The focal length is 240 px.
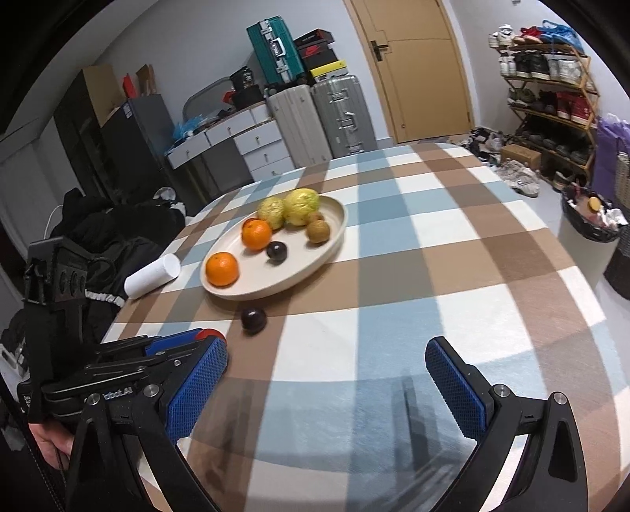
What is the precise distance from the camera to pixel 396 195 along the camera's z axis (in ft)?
1.072

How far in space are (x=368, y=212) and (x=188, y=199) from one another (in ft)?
7.181

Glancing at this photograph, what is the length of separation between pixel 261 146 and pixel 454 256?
1.804 metres

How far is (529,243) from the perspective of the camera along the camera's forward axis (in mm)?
184

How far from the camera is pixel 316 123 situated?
1504 mm

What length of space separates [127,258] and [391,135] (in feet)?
7.507

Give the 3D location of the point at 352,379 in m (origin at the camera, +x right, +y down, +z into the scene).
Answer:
(0.017, 0.073, 0.156)

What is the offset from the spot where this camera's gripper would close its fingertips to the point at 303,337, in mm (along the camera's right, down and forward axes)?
(-21, 17, 67)

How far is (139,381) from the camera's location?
3.80 inches

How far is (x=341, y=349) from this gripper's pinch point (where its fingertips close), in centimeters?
5.3

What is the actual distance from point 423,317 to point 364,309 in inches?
1.95

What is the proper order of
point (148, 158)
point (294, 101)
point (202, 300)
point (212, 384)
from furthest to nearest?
point (148, 158) > point (294, 101) > point (202, 300) > point (212, 384)

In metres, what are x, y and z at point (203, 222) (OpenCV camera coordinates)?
(-0.297, -0.122, 0.522)

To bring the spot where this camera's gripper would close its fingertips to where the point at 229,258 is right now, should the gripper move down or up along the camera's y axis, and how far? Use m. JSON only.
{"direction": "up", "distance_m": 0.054}

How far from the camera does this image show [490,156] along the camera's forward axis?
1.140m

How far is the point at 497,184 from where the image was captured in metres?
0.279

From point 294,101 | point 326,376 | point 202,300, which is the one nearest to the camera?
point 326,376

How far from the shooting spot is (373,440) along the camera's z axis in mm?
119

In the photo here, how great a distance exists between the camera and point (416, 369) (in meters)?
0.146

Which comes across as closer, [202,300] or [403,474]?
[403,474]

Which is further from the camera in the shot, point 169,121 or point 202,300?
point 169,121

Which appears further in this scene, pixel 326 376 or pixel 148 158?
pixel 148 158

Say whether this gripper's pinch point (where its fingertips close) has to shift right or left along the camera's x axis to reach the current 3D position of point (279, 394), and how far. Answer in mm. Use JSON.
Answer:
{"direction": "left", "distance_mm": 36}

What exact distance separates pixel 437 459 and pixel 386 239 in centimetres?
21.6

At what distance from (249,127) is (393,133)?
1.325 meters

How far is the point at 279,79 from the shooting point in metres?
1.304

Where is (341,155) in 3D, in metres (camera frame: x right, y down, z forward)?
(0.109, -0.884, 1.665)
